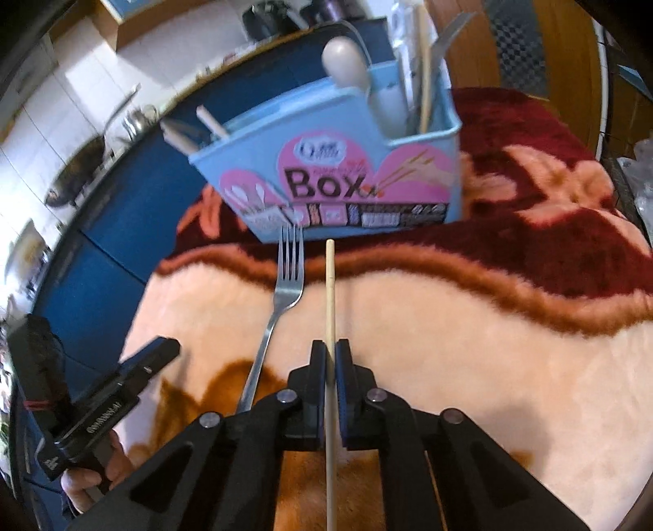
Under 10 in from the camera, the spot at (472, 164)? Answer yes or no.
yes
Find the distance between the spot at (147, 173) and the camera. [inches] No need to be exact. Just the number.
20
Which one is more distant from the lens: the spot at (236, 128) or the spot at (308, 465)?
spot at (236, 128)
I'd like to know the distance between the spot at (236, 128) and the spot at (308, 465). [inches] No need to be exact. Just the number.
10
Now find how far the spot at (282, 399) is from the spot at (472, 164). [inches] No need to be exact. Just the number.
9
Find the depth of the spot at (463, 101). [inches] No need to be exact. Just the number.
10
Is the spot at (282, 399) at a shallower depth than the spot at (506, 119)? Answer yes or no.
yes
